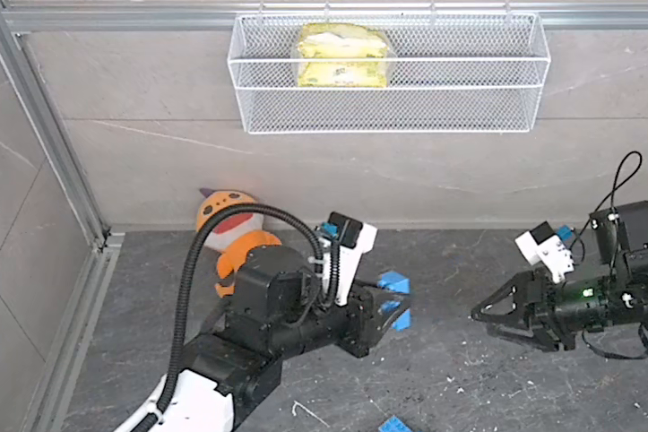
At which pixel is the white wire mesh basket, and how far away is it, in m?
(326, 74), 0.883 m
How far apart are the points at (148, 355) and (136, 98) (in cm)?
41.7
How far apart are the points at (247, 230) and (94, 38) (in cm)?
37.4
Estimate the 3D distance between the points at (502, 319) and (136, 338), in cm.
64.1
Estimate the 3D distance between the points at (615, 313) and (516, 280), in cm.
11.2
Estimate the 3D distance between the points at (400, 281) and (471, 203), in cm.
48.6
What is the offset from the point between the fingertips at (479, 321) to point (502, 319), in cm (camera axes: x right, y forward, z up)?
1.7, -5.5, 0.5
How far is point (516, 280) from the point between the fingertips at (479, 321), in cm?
7.8
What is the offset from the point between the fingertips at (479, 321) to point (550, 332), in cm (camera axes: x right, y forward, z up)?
6.8, -6.8, -0.9
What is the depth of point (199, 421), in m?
0.536
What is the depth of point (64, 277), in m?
1.182
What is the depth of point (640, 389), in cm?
101.4
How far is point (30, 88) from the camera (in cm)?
100.5
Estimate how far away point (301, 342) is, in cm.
66.4
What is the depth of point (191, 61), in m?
1.002
